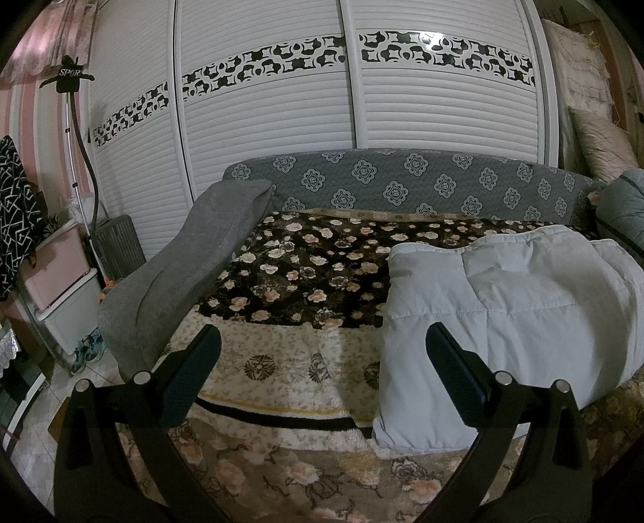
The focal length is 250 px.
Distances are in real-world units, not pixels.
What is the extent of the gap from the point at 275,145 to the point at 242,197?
45.4cm

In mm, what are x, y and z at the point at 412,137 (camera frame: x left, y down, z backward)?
(-363, -521, -877)

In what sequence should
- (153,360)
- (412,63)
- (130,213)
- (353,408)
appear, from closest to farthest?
(353,408) → (153,360) → (412,63) → (130,213)

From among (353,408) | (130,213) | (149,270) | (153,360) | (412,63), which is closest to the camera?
(353,408)

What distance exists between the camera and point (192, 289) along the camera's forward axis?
408mm

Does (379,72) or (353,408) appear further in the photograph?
(379,72)

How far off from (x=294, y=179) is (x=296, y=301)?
48.2 cm

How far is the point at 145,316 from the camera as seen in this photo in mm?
348

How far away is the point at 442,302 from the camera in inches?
9.03

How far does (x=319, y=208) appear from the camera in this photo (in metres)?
0.771

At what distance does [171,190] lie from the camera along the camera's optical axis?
1.019m

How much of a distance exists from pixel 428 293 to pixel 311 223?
1.615ft

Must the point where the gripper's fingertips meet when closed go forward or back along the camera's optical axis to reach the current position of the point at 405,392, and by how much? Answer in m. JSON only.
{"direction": "forward", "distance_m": 0.045}

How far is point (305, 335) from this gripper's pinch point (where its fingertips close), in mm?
263

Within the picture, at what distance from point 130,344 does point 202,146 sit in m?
0.933

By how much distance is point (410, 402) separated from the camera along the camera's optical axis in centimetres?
16.9

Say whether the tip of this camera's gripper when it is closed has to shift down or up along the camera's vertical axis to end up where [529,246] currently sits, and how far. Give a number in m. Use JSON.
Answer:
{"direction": "up", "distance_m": 0.062}

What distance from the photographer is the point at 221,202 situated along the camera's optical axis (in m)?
0.595

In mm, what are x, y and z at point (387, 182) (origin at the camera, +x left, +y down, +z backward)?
(-207, -268, -760)

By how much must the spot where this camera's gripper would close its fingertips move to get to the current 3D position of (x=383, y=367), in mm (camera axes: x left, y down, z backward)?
(-53, 53, -70)

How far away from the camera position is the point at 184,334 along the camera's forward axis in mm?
359

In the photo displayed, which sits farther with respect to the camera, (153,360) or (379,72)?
(379,72)

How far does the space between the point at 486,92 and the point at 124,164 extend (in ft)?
5.888

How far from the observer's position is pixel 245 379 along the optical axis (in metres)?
0.309

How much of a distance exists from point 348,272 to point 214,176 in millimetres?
828

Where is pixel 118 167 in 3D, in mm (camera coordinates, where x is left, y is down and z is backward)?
(1113, -537, -947)

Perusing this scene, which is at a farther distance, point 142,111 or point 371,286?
point 142,111
